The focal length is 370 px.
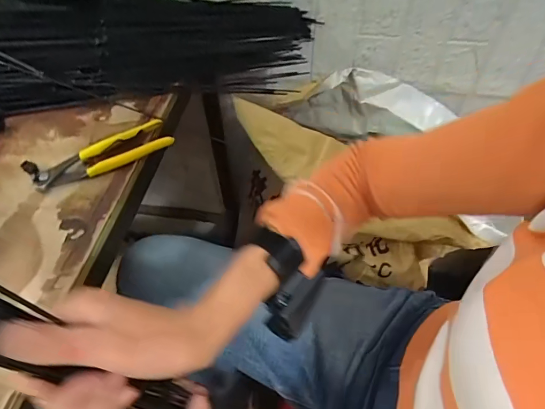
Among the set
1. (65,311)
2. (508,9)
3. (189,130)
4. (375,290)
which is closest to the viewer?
(65,311)

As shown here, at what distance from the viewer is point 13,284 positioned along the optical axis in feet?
1.182

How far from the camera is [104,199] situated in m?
0.425

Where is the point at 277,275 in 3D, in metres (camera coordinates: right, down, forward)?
(0.004, 0.058, 0.301)

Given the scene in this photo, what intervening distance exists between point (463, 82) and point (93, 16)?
0.660 metres

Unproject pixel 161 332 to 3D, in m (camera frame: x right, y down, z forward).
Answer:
(-0.070, 0.080, 0.232)

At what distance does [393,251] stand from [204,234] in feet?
2.302

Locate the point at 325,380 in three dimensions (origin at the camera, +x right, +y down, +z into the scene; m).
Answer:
(0.063, 0.211, 0.442)

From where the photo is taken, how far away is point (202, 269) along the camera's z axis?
0.465 meters

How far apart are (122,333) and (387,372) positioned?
1.014ft

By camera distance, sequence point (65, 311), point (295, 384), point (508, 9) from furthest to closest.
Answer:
point (508, 9), point (295, 384), point (65, 311)

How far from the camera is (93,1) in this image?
22.88 inches

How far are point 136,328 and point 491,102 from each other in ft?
2.541

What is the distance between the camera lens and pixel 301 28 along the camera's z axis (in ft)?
2.045

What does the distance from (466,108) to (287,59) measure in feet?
1.306

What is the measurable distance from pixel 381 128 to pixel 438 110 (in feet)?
0.326

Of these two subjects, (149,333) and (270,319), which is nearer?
(149,333)

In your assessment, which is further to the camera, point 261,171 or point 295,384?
point 261,171

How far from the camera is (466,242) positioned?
1.822 ft

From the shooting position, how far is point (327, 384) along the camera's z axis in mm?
441

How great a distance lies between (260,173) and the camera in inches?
29.78

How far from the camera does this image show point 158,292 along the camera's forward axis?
0.453m

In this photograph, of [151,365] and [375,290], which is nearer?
[151,365]
